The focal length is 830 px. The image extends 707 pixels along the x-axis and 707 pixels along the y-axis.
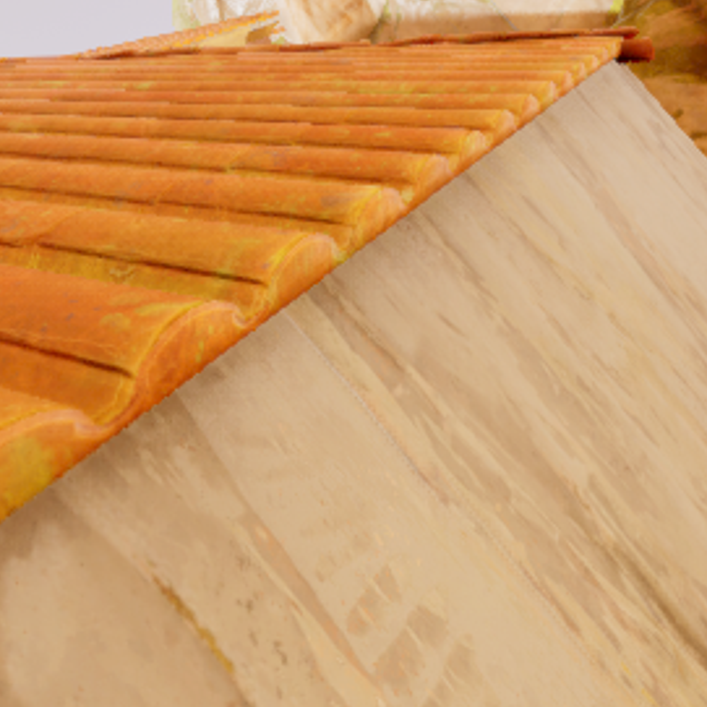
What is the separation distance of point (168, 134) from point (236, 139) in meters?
0.19

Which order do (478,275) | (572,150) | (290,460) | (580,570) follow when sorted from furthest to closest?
(572,150), (478,275), (580,570), (290,460)

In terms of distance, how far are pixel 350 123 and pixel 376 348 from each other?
0.95m

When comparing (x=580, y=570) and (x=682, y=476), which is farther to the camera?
(x=682, y=476)

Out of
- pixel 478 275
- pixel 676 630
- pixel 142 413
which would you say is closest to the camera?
pixel 142 413

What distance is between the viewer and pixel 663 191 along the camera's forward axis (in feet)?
9.72

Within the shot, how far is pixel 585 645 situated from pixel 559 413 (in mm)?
408

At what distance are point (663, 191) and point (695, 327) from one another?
78cm

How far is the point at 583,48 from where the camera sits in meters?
3.28

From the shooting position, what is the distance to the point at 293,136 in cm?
179

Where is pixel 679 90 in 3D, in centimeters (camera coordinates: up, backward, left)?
(318, -1033, -373)

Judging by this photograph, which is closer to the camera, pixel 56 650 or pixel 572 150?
pixel 56 650

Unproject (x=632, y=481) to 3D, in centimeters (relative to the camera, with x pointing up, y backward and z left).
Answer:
(-20, -159, -45)

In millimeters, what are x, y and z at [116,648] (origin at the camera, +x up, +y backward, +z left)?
(-235, -697, 198)

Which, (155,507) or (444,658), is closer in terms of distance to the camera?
(155,507)

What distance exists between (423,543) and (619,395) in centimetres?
81

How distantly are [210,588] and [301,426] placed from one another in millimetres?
253

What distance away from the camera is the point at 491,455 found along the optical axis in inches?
50.7

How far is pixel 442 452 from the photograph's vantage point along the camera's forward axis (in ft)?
3.92

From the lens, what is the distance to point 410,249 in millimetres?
1430

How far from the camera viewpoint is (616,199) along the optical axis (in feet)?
8.21

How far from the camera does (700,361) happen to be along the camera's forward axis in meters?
2.23

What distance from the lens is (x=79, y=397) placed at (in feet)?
2.51
